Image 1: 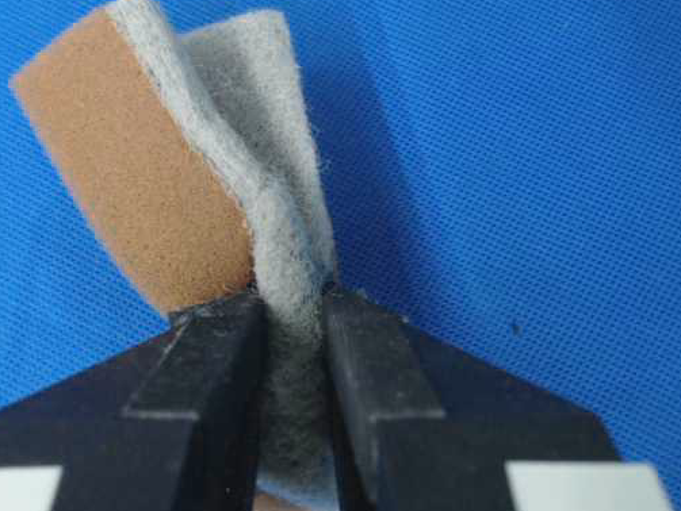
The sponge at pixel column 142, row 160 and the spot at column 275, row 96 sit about 2.8 cm from each other.
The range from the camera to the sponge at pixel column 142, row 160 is 16.1 cm.
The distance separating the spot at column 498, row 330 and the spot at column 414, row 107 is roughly 5.5 cm.
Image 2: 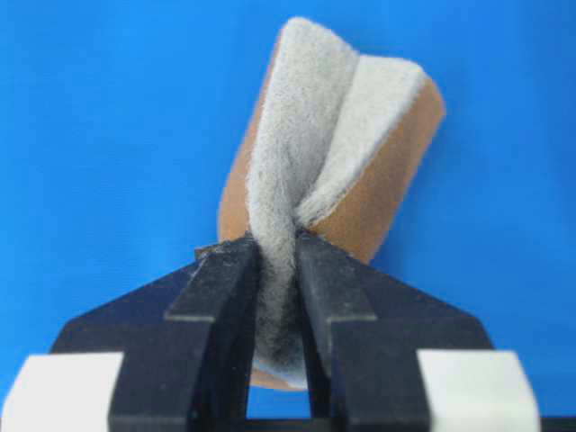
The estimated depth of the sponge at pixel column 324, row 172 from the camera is 16.8 cm.
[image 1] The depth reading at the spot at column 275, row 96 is 16.6 cm.
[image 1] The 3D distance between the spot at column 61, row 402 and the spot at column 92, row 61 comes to 9.2 cm.
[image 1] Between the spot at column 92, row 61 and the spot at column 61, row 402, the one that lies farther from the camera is the spot at column 92, row 61.
